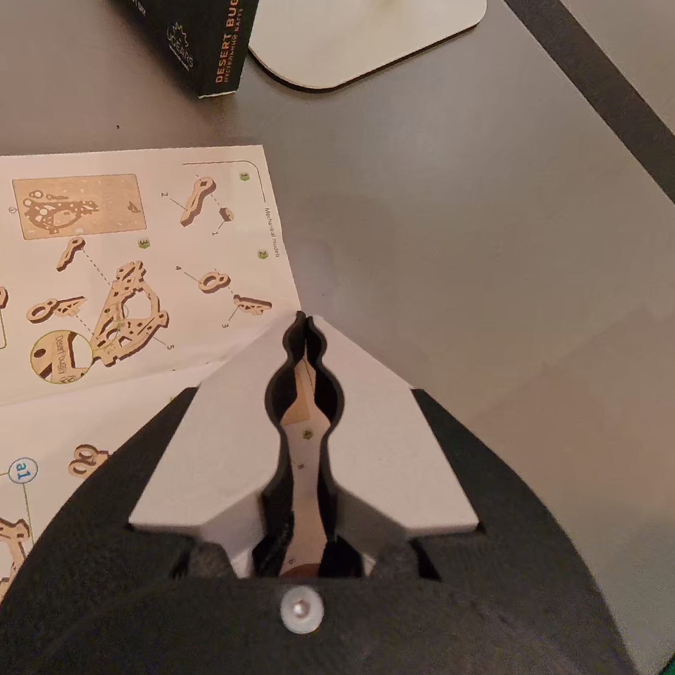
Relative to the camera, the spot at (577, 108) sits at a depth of 0.250 m.
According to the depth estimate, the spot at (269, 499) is 0.067 m from the camera.
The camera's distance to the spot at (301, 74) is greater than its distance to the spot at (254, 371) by 0.087 m.
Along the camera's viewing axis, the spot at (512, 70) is 0.241 m out.
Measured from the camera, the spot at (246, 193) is 0.162 m away.
